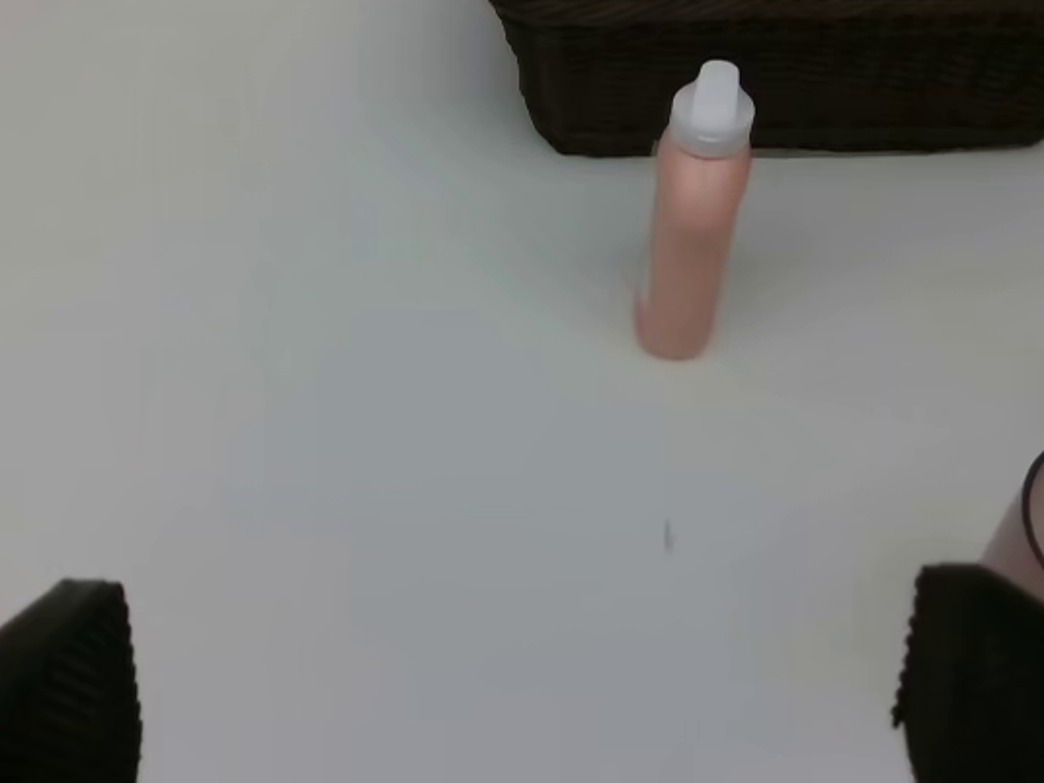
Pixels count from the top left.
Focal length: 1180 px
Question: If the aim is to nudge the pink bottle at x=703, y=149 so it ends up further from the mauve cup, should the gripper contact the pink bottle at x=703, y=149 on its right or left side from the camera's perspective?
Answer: right

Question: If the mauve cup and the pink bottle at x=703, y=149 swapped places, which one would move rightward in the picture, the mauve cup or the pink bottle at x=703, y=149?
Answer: the pink bottle

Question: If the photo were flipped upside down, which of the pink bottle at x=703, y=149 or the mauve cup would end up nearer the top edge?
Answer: the mauve cup

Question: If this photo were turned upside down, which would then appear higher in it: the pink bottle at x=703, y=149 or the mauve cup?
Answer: the mauve cup

